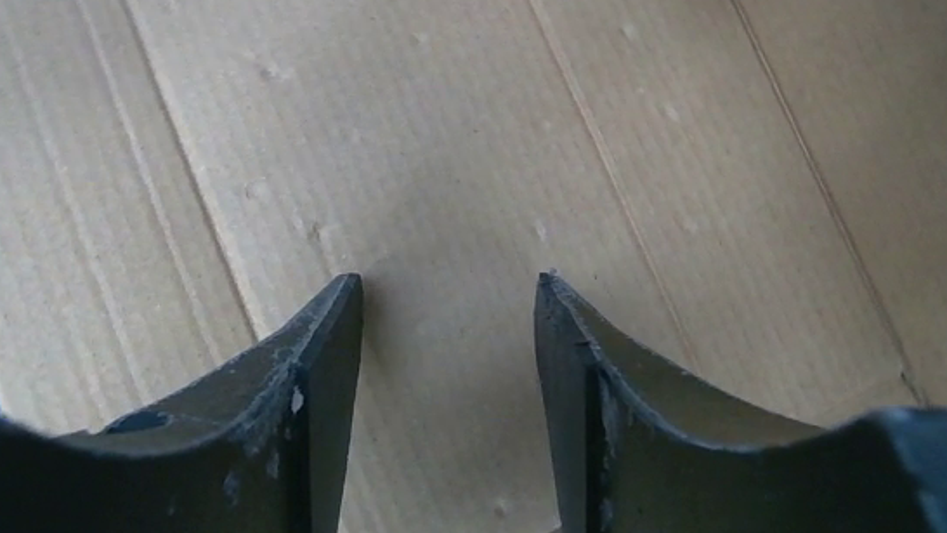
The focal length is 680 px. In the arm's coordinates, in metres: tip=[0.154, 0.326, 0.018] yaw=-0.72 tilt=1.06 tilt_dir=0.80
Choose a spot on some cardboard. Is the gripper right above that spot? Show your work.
Cardboard: at (658, 52)
Going straight down, the gripper lands at: (444, 295)
Error right in the picture ≈ 0.054 m
Error up in the picture ≈ 0.060 m
Picture right, in the arm's axes = (cos(yaw), sin(yaw)) = (cos(-0.72), sin(-0.72)) = (0.752, -0.659)
Picture up, in the arm's axes = (-sin(yaw), cos(yaw)) = (0.659, 0.752)
Move = error right × picture right + error up × picture up = 0.054 × (0.752, -0.659) + 0.060 × (0.659, 0.752) = (0.080, 0.010) m
Target = tip + move = (0.154, 0.326) + (0.080, 0.010) = (0.234, 0.336) m
Length of the move = √(0.080² + 0.010²) = 0.081 m
Lined up (within 0.02 m)? 0.081 ≥ 0.02, so no
